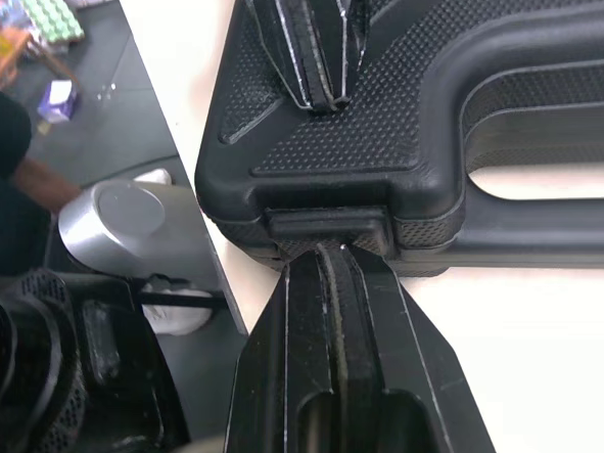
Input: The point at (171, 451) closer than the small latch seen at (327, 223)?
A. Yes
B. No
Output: B. No
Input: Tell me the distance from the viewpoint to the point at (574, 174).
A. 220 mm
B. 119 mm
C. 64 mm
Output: B. 119 mm
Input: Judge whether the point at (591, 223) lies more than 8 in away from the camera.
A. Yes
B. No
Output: B. No
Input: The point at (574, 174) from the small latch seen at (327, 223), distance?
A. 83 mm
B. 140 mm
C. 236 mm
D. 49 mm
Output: A. 83 mm
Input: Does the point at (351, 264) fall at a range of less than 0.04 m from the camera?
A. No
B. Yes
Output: A. No
